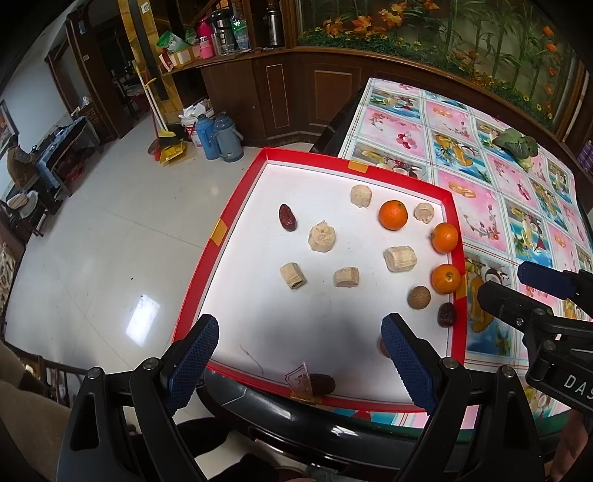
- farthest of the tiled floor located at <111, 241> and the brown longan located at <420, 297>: the tiled floor
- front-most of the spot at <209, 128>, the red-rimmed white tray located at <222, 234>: the red-rimmed white tray located at <222, 234>
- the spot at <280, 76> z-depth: 1.162 m
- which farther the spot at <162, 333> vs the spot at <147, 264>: the spot at <147, 264>
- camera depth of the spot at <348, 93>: 1.183 m
